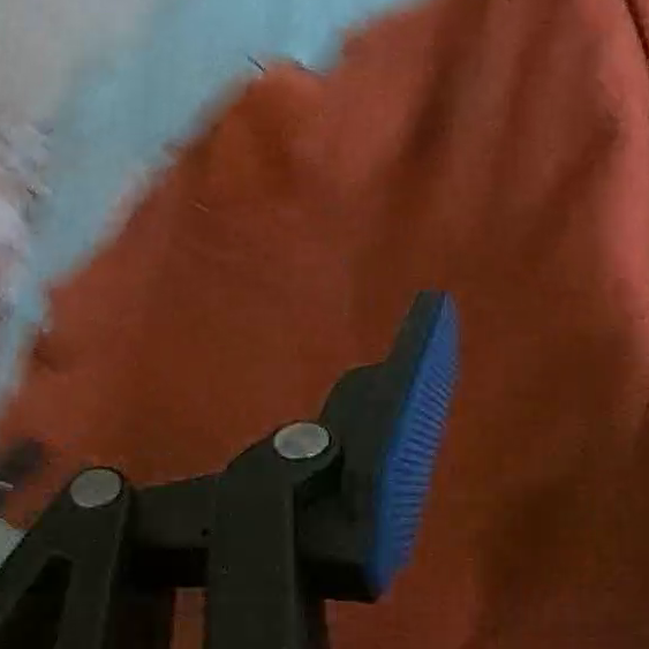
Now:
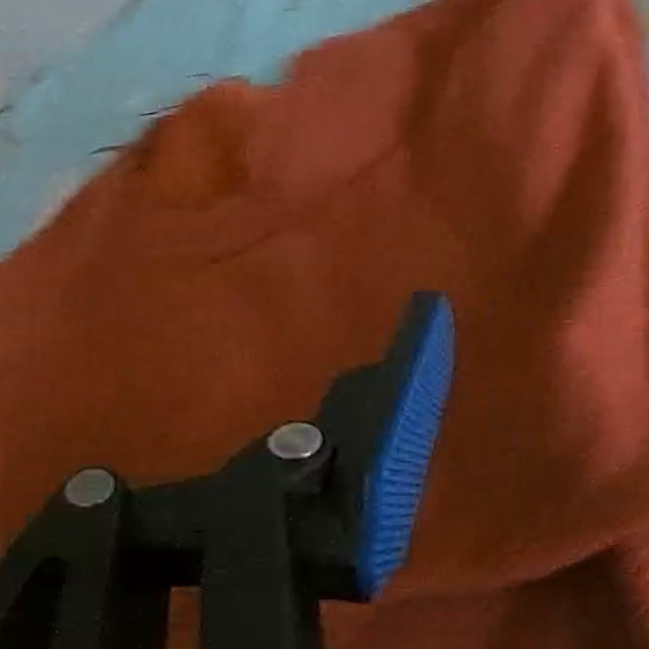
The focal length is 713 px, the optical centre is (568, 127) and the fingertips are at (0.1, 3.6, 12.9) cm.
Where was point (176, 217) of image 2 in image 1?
[235, 216]
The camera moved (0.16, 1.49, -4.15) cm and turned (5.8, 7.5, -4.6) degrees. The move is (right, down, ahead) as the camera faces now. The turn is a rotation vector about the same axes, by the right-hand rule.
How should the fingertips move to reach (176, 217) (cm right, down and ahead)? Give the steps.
Match in image 1: (235, 216)
Lens distortion: too large to triangulate
Depth by eye ~ 30.6 cm
Right of the camera ~ -19.0 cm
Down from the camera ~ 4.4 cm
Offset = (right, down, depth) - fingertips = (-19.0, 4.4, 30.6) - (0.1, 3.6, 12.9) = (-19.1, 0.8, 17.7) cm
Between the fingers? no
